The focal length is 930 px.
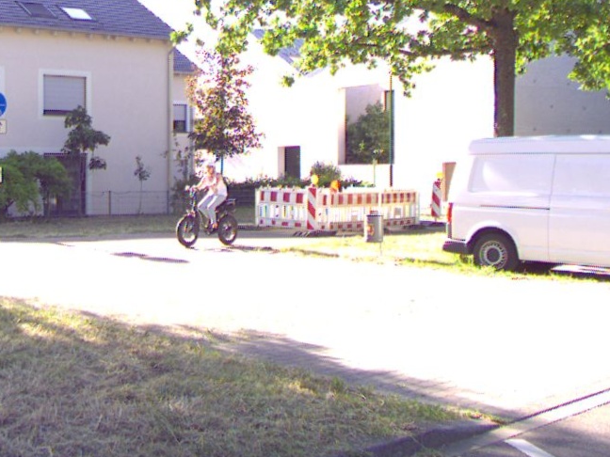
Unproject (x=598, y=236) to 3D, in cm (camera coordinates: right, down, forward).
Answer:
(401, 8, 1478)

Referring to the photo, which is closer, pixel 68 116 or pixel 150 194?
pixel 68 116

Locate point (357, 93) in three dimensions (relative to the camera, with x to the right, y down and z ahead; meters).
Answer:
(2.97, -7.99, 59.57)

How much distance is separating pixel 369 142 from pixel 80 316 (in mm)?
46680

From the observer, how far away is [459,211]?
16.0 meters

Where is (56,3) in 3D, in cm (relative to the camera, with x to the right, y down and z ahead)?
(-960, -851, 3524)

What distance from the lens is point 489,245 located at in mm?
15853

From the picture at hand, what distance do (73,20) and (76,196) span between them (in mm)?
6467

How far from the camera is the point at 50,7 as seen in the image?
34.5 metres

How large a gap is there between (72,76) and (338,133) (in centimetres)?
2377

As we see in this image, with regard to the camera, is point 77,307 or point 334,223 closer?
point 77,307

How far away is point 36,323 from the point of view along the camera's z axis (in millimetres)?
8210

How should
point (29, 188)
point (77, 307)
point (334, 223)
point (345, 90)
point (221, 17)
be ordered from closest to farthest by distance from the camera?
1. point (77, 307)
2. point (221, 17)
3. point (334, 223)
4. point (29, 188)
5. point (345, 90)

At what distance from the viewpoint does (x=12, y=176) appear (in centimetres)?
2935

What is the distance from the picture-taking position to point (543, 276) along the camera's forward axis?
46.3ft

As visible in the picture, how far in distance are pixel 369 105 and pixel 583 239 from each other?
4135 cm

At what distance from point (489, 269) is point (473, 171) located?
178 centimetres

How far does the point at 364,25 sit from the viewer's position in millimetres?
25977

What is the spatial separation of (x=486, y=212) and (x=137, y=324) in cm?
833

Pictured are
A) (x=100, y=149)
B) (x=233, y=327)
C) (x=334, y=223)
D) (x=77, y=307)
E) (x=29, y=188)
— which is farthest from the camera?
(x=100, y=149)

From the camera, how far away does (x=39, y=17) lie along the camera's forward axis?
1312 inches

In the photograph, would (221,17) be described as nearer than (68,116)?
Yes

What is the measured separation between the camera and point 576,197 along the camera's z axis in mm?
14928
